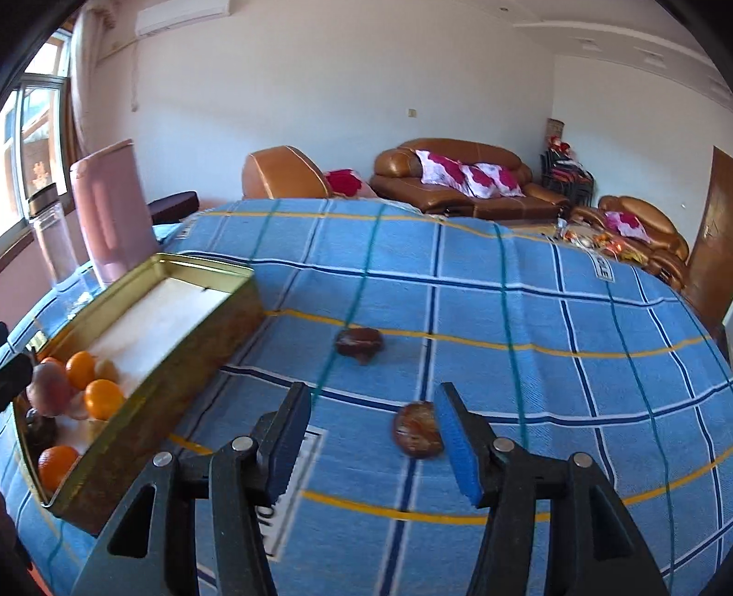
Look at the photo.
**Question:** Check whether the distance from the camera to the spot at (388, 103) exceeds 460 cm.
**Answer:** no

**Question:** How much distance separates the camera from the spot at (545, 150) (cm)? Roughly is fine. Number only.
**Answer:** 314

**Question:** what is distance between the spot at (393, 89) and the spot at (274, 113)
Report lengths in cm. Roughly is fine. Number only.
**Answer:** 113

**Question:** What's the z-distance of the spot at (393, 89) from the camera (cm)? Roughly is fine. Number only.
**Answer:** 215

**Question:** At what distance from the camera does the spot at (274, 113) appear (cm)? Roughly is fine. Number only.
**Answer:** 192

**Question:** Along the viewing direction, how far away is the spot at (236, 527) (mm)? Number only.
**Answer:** 40

